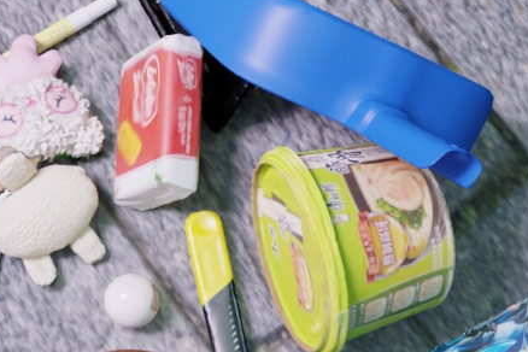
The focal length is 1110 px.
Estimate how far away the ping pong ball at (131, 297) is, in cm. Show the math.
Edge pixels: (102, 301), (160, 301)
Actual size ≈ 4.2 cm
Size in the image = 160 - 102 = 58 px
Distance = focal length * actual size / size in the image = 1110 * 4.2 / 58 = 80.4 cm
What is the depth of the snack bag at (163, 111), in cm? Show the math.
Edge pixels: (163, 36), (155, 208)
Actual size ≈ 12.6 cm
Size in the image = sqrt((163 - 155)^2 + (208 - 36)^2) = 172 px
Distance = focal length * actual size / size in the image = 1110 * 12.6 / 172 = 81.3 cm
